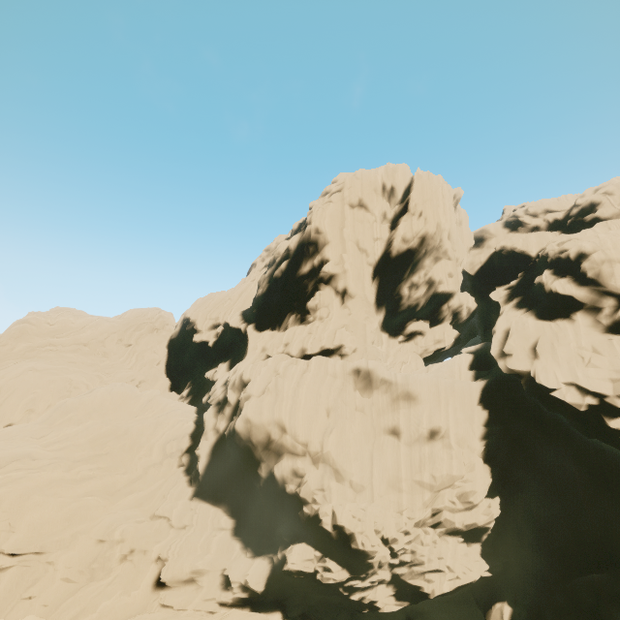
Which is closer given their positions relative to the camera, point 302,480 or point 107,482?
point 302,480

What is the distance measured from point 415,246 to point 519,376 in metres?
14.4

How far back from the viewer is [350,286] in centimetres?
2875

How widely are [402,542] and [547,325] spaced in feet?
63.1

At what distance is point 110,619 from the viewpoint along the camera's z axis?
19812 millimetres

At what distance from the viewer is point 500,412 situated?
23531 mm

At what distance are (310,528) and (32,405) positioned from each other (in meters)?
31.6

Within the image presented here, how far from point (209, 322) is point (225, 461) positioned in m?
21.9

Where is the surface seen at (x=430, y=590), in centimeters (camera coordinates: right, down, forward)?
(706, 1643, 1816)

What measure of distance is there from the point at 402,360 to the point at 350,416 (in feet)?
43.3

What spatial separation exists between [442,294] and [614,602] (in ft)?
85.2

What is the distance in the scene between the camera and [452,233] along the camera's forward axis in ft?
111

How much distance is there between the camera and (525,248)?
1416 inches

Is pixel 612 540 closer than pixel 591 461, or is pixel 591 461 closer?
pixel 612 540

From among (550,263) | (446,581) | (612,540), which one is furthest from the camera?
(550,263)

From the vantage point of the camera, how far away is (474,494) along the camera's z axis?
19.6m

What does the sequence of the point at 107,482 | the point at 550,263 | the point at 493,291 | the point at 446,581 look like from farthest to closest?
the point at 493,291 → the point at 550,263 → the point at 107,482 → the point at 446,581

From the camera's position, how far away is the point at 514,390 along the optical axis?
2306cm

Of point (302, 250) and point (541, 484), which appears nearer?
point (541, 484)

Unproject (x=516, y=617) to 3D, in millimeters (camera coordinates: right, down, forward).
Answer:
(11050, 16433, 16562)

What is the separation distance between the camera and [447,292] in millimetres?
35562

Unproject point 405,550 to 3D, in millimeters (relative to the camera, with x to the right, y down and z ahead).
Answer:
(6137, 15483, 19938)

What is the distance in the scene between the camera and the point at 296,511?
71.8 feet
